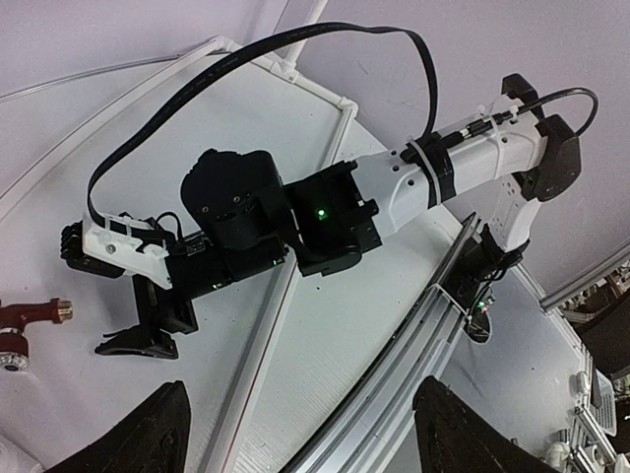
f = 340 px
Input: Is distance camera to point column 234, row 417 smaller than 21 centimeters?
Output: Nope.
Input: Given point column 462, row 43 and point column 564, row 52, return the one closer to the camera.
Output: Point column 564, row 52.
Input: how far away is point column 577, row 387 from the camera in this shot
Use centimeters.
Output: 57.4 centimeters.
